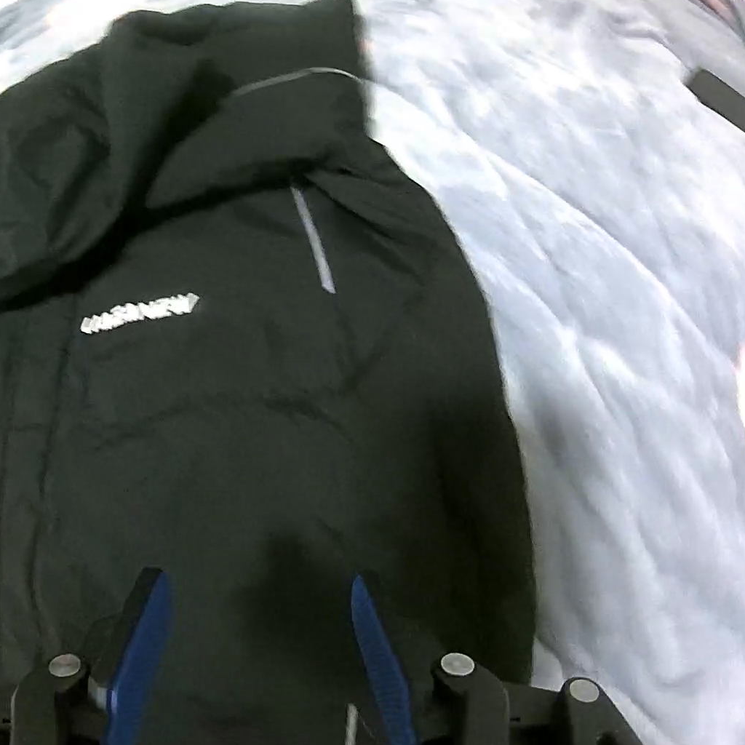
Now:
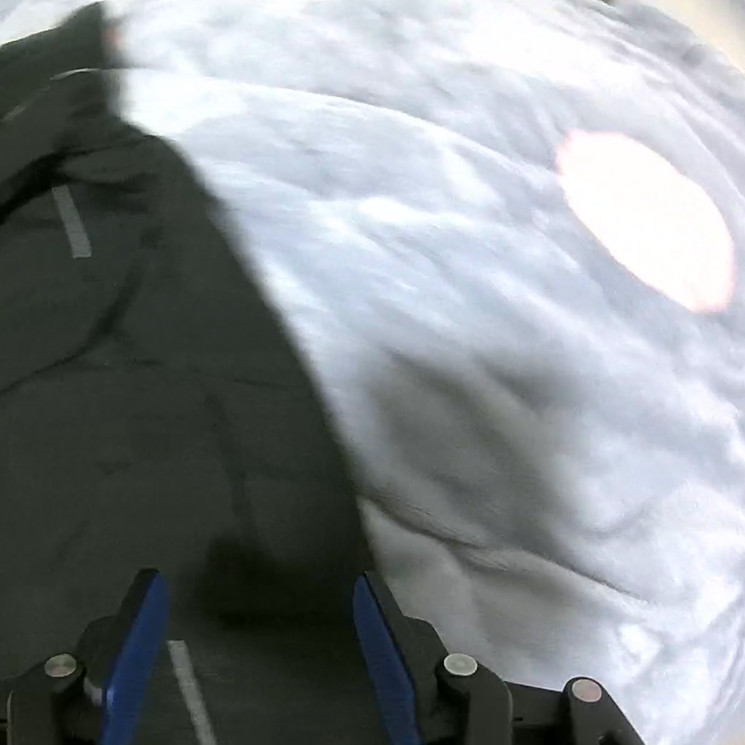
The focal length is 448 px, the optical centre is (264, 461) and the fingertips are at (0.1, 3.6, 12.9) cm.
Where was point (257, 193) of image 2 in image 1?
[512, 298]
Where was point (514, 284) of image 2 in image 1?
[685, 468]
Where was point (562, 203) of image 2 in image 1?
[733, 399]
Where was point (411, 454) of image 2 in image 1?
[569, 589]
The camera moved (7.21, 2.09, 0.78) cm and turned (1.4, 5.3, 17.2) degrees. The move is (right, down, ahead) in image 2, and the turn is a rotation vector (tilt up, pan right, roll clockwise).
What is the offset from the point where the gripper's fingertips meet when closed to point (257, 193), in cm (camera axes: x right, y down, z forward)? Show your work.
Match in image 1: (512, 298)
Lens distortion: too large to triangulate
Depth by eye ≈ 18.3 cm
Right of the camera ≈ -0.3 cm
Down from the camera ≈ -12.6 cm
From the fingertips = (right, down, depth) - fingertips = (-0.3, -12.6, 18.3) - (0.1, 3.6, 12.9) = (-0.4, -16.2, 5.4) cm
Between the fingers? no
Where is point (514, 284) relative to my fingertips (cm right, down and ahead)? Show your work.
Match in image 1: (685, 468)
Lens distortion: too large to triangulate
Depth by eye ≈ 14.7 cm
Right of the camera ≈ 9.9 cm
Down from the camera ≈ -7.0 cm
From the fingertips = (right, down, depth) - fingertips = (9.9, -7.0, 14.7) - (0.1, 3.6, 12.9) = (9.8, -10.6, 1.8) cm
Between the fingers? no
